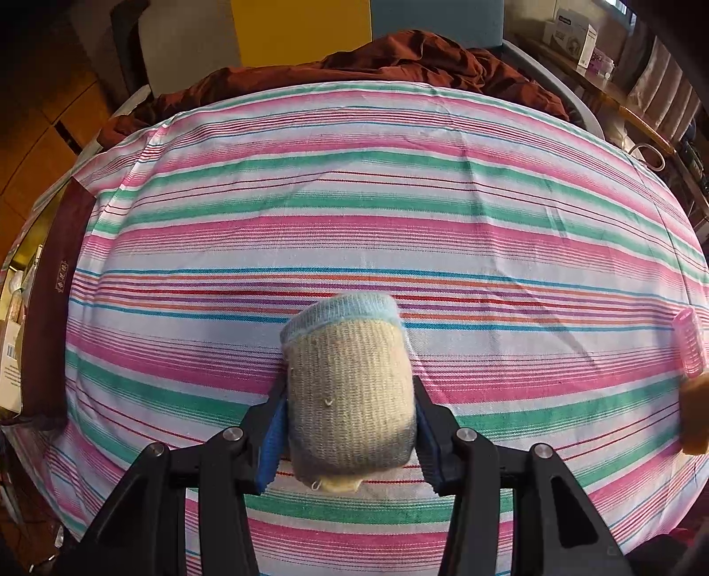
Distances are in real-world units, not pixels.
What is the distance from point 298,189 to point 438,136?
129 millimetres

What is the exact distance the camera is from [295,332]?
4.22 inches

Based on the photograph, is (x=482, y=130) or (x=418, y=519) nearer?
(x=418, y=519)

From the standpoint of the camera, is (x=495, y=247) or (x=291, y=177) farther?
(x=291, y=177)

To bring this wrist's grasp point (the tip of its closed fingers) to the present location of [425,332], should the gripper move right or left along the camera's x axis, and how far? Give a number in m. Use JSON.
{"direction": "right", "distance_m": 0.038}

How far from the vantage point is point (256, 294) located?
148 millimetres

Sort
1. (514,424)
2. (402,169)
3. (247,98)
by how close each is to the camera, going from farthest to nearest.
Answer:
1. (247,98)
2. (402,169)
3. (514,424)

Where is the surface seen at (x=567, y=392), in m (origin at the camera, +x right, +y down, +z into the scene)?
(0.128, 0.049, 0.116)

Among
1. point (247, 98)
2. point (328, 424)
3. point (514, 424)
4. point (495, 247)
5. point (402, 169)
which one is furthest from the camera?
point (247, 98)

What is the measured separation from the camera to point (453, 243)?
0.504 ft

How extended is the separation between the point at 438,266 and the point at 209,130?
26.1 centimetres

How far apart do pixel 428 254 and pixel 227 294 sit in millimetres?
120

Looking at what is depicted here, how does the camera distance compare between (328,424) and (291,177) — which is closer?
(328,424)

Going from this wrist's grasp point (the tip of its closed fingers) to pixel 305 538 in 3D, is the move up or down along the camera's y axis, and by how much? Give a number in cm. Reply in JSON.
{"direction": "down", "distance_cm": 7.9}

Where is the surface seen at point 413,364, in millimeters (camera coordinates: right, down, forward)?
(32, 27, 131)

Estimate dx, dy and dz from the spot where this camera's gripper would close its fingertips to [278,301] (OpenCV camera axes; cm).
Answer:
(-4.0, -4.0, 1.7)

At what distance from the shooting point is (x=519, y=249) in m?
0.150

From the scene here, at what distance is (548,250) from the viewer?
0.148 m

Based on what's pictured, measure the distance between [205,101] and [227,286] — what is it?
12.24 inches

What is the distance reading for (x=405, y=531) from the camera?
0.099 meters

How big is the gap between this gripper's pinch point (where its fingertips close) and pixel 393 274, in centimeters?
6.3

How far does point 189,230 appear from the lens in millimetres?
169

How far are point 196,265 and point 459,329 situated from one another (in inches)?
6.51

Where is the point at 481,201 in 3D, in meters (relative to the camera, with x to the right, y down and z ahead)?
(0.092, -0.075, 0.163)

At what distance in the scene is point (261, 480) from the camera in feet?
0.214

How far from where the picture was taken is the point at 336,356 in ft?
0.306

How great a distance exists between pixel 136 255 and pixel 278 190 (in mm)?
127
